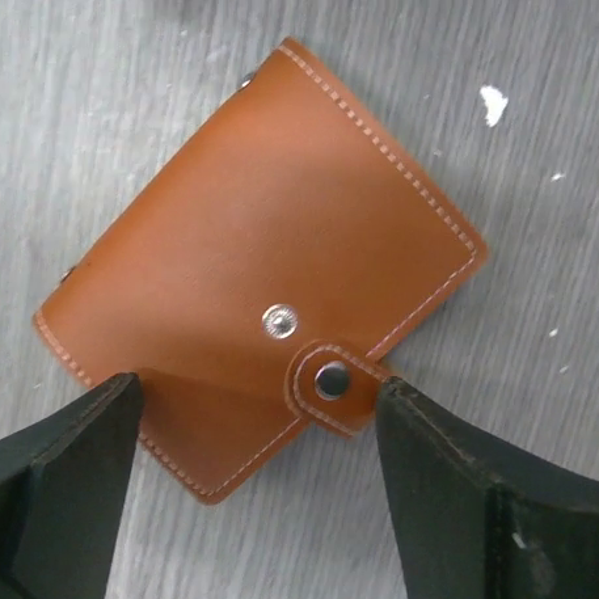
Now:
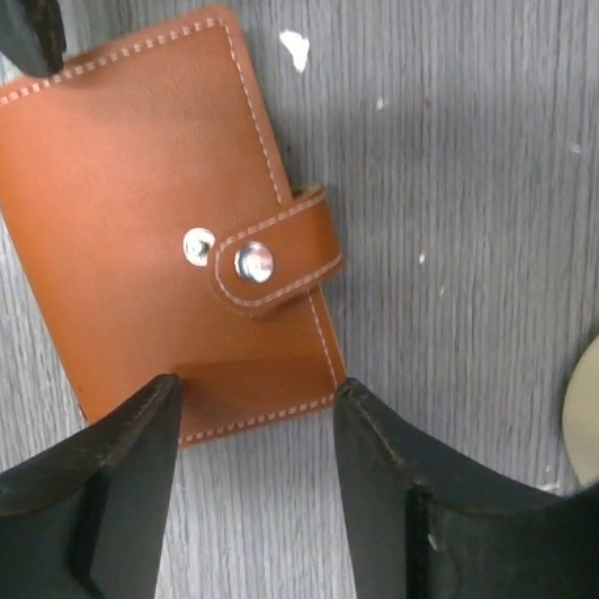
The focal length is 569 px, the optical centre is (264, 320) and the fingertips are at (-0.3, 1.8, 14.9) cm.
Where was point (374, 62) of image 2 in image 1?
[563, 134]
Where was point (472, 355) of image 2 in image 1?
[575, 440]
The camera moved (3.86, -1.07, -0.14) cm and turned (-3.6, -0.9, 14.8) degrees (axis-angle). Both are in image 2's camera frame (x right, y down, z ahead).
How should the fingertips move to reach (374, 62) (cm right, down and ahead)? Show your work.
Match in image 1: (563, 134)
Lens distortion: small
Corrected for the turn = (563, 134) rotated by (3.6, 0.9, -14.8) degrees = (518, 18)
Parallax in x = 518 − 374 = 144 px
Pixels from centre = 518 − 264 = 254 px
Depth = (focal length × move right − pixels from centre × move ahead) ÷ parallax = (569 × 3.86 − 254 × (-0.14)) ÷ 144 = (2196.34 − (-35.56)) ÷ 144 = 2231.9 ÷ 144 = 15.5 cm
Right of the camera = (x − centre x) × depth ÷ focal length = (374 − 264) × 15.5 ÷ 569 = 3.0 cm
Down from the camera = (y − centre y) × depth ÷ focal length = (62 − 320) × 15.5 ÷ 569 = -7.0 cm
Offset = (right, down, depth) − fingertips = (3.0, -7.0, 15.5) − (-0.3, 1.8, 14.9) = (3.3, -8.8, 0.6) cm
If I closed now, would that point be between the fingertips? no
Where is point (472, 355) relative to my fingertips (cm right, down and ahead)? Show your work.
Match in image 1: (575, 440)
Lens distortion: small
Corrected for the turn = (575, 440) rotated by (3.6, 0.9, -14.8) degrees = (600, 320)
Parallax in x = 600 − 472 = 128 px
Pixels from centre = 600 − 264 = 336 px
Depth = (focal length × move right − pixels from centre × move ahead) ÷ parallax = (569 × 3.86 − 336 × (-0.14)) ÷ 128 = (2196.34 − (-47.04)) ÷ 128 = 2243.38 ÷ 128 = 17.5 cm
Right of the camera = (x − centre x) × depth ÷ focal length = (472 − 264) × 17.5 ÷ 569 = 6.4 cm
Down from the camera = (y − centre y) × depth ÷ focal length = (355 − 320) × 17.5 ÷ 569 = 1.1 cm
Offset = (right, down, depth) − fingertips = (6.4, 1.1, 17.5) − (-0.3, 1.8, 14.9) = (6.7, -0.7, 2.6) cm
If I closed now, would that point be between the fingertips? no
